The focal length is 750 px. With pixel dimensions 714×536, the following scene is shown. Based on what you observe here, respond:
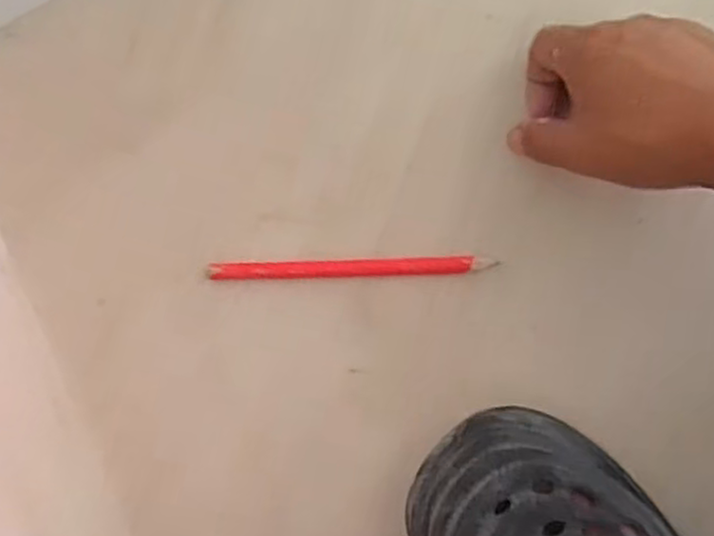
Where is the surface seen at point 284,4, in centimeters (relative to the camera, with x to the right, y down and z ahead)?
(-4.3, -15.6, 44.2)

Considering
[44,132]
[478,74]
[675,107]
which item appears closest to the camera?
[675,107]

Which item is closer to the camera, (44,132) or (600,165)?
(600,165)

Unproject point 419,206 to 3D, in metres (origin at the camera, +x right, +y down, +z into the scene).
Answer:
(0.037, -0.036, 0.441)

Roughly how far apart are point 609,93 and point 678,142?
4.1cm

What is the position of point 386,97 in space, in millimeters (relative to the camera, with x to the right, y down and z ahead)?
(17, -100, 436)

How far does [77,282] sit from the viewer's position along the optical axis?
0.47 m

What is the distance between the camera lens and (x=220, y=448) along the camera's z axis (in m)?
0.46

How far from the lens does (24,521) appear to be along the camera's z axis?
0.38 m

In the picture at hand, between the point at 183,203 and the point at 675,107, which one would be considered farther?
the point at 183,203

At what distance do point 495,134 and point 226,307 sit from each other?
0.624 feet

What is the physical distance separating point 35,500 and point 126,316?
11.8 cm

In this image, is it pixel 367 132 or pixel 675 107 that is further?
pixel 367 132

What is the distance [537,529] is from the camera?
363 mm

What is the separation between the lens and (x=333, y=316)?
44.7 centimetres

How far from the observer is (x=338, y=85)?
1.438ft

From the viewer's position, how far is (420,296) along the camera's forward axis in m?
0.43

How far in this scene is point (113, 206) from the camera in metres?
0.47

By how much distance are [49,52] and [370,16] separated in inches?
7.98

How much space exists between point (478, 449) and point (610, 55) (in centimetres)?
20.1

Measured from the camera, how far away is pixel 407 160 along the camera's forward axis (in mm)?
438

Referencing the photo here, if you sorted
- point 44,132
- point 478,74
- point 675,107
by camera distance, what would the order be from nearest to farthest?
point 675,107 → point 478,74 → point 44,132

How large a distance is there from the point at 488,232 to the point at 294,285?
0.12m
